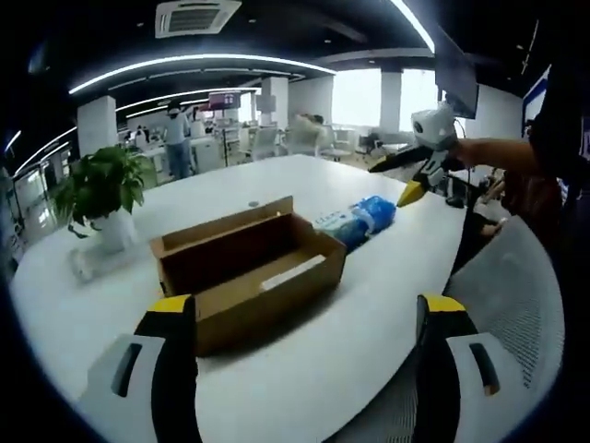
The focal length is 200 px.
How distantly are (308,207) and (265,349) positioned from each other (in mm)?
469

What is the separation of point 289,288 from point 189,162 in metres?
2.915

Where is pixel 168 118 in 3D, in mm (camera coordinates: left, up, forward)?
(1837, 1292, 1943)

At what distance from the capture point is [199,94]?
16.111 feet

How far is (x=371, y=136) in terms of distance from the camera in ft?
14.051

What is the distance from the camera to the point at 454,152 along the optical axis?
0.257 meters

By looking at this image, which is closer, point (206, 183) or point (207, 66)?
point (206, 183)

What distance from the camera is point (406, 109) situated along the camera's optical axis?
3879mm

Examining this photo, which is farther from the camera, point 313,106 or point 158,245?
point 313,106

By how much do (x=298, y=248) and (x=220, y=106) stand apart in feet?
11.080

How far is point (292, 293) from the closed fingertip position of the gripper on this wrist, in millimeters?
157

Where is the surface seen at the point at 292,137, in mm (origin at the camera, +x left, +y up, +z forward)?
(169, 1166, 2845)

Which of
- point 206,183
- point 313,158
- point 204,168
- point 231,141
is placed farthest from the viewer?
point 231,141

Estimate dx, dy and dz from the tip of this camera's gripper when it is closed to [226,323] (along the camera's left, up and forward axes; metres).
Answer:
(0.097, -0.090, 0.085)

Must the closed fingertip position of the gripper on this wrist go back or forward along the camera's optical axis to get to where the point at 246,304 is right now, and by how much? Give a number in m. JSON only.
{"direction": "forward", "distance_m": 0.093}

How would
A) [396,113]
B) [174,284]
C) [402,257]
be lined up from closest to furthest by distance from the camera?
1. [174,284]
2. [402,257]
3. [396,113]

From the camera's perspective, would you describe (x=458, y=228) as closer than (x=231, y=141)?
Yes

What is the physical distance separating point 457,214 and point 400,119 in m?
4.577

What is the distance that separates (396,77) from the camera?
12.050ft

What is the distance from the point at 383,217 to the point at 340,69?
5.967m

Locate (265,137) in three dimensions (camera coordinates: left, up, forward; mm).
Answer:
(562, 1145, 2720)

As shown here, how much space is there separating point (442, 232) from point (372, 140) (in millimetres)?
4427

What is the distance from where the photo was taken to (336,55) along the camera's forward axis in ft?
12.028

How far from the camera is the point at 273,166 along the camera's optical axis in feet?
3.592

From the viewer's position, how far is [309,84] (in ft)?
17.902

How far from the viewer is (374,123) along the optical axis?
4543 millimetres

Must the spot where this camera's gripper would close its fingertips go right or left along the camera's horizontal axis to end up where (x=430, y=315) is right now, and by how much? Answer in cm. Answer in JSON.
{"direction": "right", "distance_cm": 6.5}
